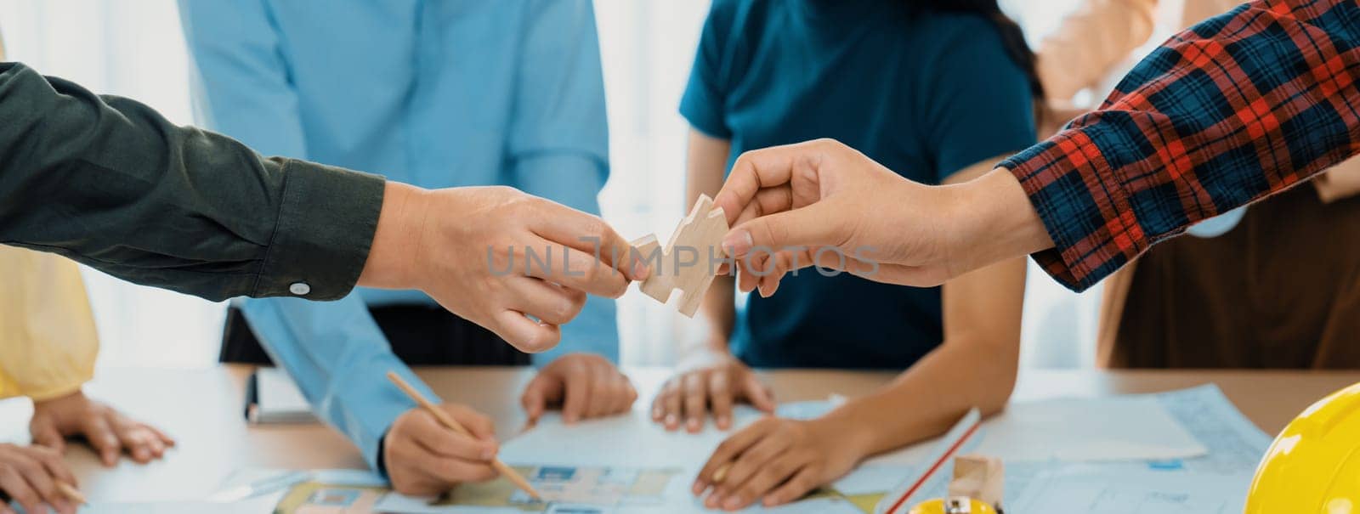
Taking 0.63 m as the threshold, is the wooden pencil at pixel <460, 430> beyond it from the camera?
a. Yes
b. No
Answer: a
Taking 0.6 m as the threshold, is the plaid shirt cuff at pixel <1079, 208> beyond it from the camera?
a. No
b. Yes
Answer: b
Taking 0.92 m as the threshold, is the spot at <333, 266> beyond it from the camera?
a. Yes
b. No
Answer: a
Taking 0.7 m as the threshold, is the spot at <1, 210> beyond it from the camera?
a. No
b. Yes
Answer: b
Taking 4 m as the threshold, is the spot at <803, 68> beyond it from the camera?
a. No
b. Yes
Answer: a
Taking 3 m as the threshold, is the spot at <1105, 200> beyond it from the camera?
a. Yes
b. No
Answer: b
